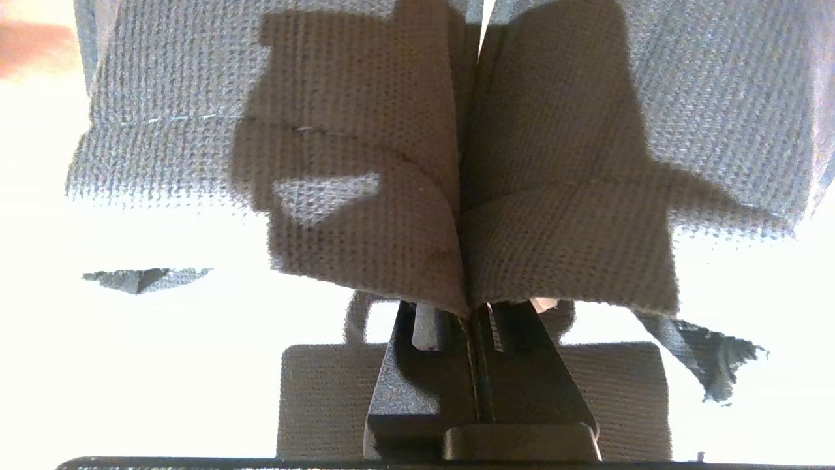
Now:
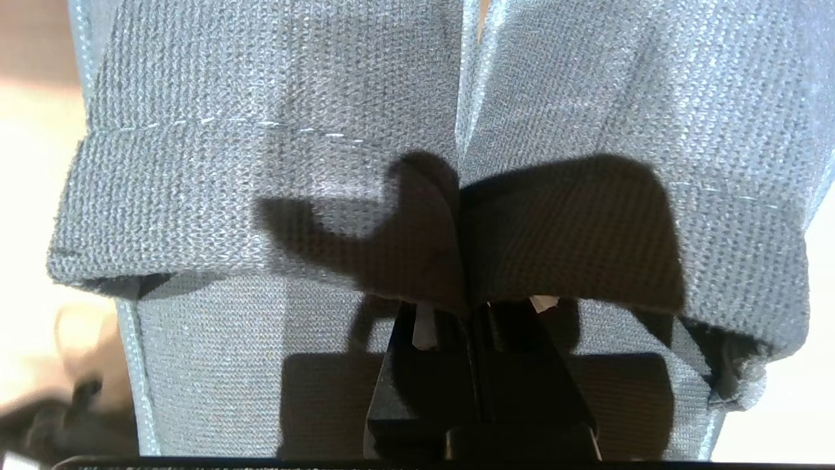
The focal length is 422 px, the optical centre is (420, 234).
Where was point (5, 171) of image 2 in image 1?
out of view
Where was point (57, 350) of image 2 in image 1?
out of view
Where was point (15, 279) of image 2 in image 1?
out of view
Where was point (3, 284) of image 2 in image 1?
out of view
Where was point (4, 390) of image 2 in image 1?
out of view
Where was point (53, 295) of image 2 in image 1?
out of view
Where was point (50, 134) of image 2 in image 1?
out of view
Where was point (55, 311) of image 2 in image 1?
out of view
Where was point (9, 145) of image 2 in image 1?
out of view
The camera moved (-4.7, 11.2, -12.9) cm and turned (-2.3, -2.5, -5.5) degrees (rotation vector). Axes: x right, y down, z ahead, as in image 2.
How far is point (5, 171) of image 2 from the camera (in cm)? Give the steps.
Match in image 1: out of view, so can't triangulate
Depth by eye ≈ 61.0 cm
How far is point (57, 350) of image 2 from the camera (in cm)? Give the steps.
Match in image 1: out of view, so can't triangulate
Depth by eye ≈ 64.0 cm
